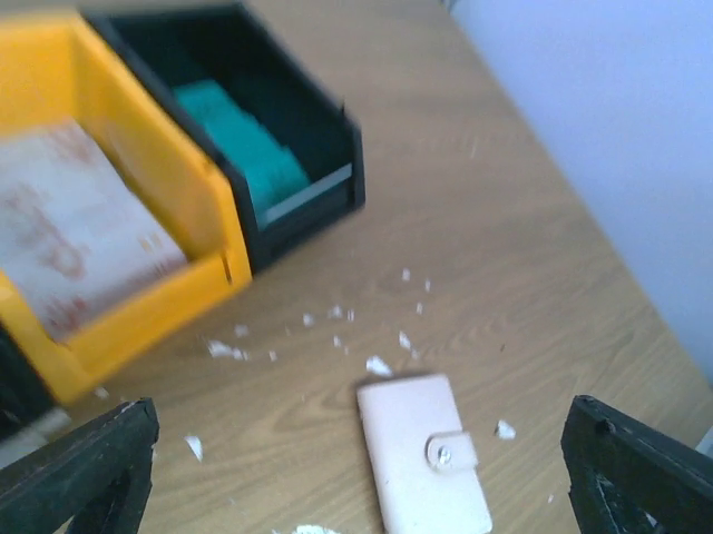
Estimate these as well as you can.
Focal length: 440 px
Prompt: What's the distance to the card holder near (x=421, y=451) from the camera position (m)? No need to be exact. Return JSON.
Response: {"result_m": 0.29}

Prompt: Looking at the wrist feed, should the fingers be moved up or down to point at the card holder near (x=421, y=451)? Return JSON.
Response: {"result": "down"}

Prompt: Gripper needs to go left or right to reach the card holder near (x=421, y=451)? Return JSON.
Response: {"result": "right"}

